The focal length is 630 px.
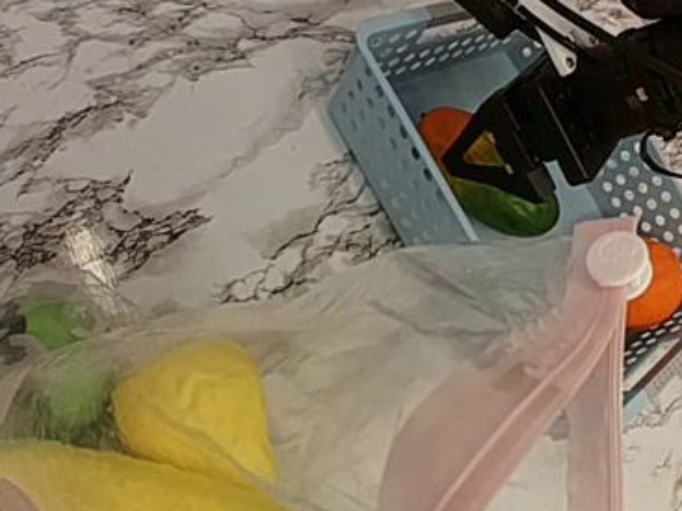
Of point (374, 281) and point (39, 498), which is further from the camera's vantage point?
point (374, 281)

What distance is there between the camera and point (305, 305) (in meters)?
0.383

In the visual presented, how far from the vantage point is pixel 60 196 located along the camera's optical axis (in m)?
0.354

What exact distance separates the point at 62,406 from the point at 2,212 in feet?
0.467

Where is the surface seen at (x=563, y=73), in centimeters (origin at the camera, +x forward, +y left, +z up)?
(32.2, -12.3, 10.1)

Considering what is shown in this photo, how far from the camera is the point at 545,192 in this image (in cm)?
34.5

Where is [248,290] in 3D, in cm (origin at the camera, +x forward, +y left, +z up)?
(38.0, 5.7, -2.1)

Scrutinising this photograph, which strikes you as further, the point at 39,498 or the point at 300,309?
the point at 300,309

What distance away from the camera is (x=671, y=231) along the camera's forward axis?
451 mm

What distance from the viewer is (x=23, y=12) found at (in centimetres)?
37.8

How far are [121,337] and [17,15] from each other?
0.242 m

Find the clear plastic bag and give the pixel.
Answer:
(341,353)

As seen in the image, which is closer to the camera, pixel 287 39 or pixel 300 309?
pixel 300 309

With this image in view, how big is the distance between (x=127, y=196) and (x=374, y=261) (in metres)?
0.163

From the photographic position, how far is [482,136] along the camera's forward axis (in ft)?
1.214

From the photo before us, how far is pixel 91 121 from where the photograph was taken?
375 mm

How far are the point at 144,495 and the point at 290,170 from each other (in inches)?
9.66

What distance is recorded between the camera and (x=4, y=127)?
1.155 feet
